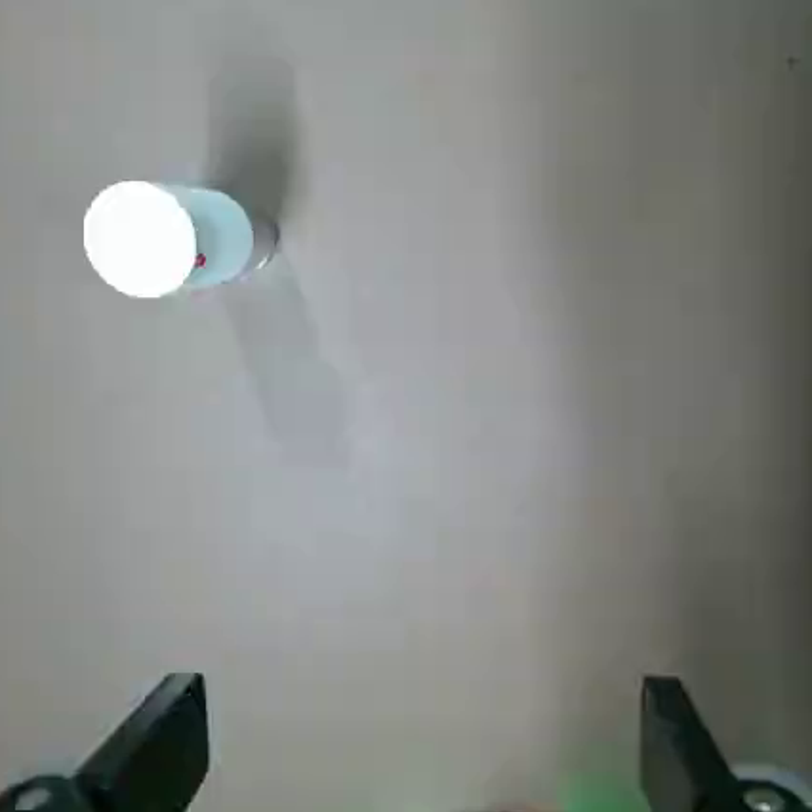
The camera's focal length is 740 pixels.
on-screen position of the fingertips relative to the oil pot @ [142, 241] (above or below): below
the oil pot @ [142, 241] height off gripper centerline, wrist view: 12.8 centimeters up
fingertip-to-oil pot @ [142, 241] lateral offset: 16.6 centimeters to the left
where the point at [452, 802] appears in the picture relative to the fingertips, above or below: below
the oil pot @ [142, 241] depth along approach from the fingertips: 24.3 centimeters
